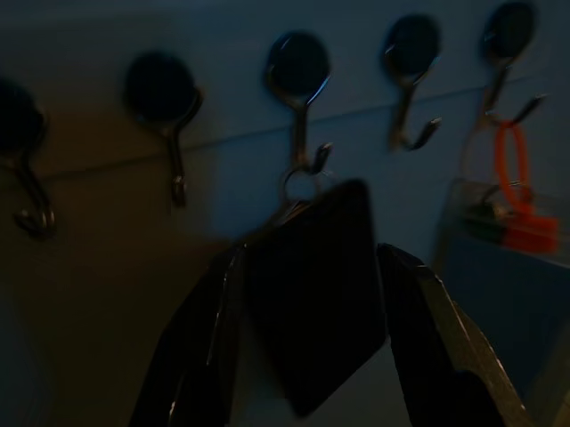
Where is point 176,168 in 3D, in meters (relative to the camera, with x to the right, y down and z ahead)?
(-0.031, -0.012, 0.100)

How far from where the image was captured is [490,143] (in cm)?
16.1

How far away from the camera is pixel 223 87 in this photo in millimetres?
99

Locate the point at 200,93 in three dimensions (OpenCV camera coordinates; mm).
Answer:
(-23, -32, 96)

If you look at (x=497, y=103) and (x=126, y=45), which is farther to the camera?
(x=497, y=103)

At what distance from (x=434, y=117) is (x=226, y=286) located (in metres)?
0.10

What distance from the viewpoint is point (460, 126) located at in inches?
5.83

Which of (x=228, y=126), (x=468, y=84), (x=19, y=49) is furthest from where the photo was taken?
(x=468, y=84)

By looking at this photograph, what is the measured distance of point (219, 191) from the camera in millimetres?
112

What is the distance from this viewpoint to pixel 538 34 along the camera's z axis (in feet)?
0.48

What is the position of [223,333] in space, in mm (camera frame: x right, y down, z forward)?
(-14, 26, 78)

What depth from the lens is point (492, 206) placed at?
6.39 inches

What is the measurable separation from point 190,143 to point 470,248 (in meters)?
0.13

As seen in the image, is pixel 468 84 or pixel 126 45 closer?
pixel 126 45

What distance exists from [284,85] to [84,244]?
7.0 cm

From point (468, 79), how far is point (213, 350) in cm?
13.2

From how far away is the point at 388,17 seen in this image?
4.47 inches

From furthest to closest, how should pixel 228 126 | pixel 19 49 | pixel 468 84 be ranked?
1. pixel 468 84
2. pixel 228 126
3. pixel 19 49

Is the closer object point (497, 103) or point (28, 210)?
point (28, 210)

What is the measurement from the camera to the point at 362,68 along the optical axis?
0.381ft

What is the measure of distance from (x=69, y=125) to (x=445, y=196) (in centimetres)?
14.4

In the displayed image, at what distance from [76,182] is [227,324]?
0.171 ft

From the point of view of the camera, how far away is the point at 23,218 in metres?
0.09
